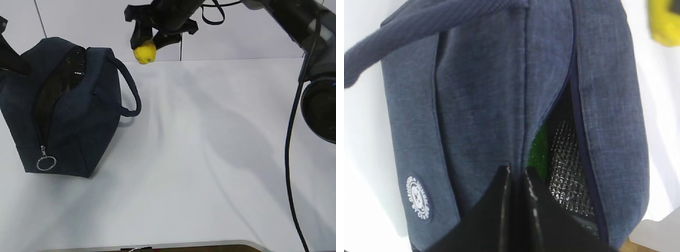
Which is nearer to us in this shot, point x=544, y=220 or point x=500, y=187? Point x=544, y=220
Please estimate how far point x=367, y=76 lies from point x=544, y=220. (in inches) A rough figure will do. 8 inches
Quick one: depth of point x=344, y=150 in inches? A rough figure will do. 8 inches
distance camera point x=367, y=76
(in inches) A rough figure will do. 9 inches
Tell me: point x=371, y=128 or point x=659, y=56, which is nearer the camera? Point x=371, y=128
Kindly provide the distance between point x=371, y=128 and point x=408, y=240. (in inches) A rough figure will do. 4 inches
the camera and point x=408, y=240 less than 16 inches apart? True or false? True
